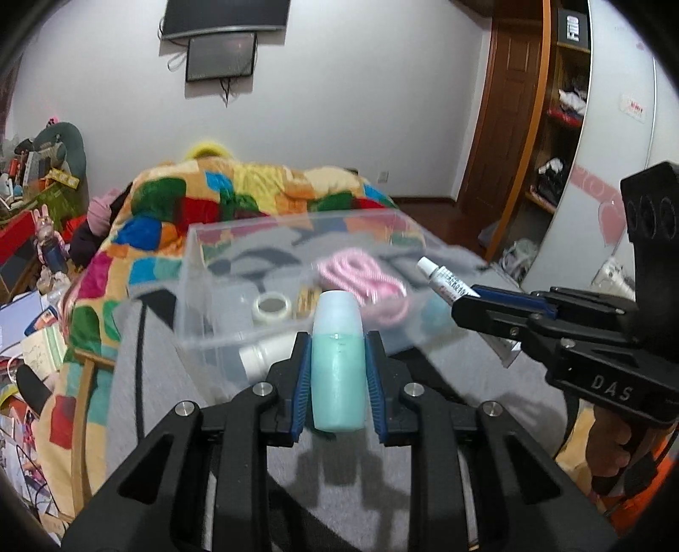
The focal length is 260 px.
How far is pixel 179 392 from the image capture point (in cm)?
16.6

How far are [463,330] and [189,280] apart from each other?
0.891ft

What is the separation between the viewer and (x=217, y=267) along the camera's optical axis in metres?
0.271

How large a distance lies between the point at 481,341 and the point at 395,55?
198.4cm

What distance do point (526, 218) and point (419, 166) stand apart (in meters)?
1.092

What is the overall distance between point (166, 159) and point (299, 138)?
0.884 m

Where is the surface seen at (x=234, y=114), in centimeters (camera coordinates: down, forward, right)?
(-96.9, 127.1, -63.7)

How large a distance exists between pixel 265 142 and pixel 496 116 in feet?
6.236

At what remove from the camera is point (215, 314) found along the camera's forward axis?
24.6 cm

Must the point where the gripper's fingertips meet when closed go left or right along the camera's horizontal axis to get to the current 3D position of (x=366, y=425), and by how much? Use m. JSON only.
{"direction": "right", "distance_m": 0.020}

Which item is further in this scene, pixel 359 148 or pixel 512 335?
pixel 359 148

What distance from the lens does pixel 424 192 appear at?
2298 mm

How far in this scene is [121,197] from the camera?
59.2 cm

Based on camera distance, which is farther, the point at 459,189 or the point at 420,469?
the point at 459,189

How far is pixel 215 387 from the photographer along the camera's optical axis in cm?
15.9

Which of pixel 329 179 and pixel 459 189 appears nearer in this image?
pixel 329 179

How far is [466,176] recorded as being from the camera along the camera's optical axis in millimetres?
2181

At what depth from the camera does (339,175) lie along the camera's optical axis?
867mm

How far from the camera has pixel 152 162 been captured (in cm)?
119.8

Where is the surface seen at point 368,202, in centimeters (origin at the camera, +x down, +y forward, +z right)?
(-21.8, 76.1, 8.6)

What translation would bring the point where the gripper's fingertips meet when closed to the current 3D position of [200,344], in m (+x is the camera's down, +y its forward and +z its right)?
(0.005, 0.000, -0.080)

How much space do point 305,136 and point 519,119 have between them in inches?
66.44

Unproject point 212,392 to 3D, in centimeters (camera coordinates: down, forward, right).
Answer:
(8.6, 16.0, -9.2)

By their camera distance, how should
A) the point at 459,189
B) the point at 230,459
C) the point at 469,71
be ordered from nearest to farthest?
the point at 230,459
the point at 469,71
the point at 459,189

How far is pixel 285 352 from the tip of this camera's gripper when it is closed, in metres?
0.054

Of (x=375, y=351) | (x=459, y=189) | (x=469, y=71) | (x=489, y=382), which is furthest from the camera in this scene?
(x=459, y=189)

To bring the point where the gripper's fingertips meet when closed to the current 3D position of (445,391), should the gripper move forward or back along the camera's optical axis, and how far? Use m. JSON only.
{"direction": "forward", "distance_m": 0.067}
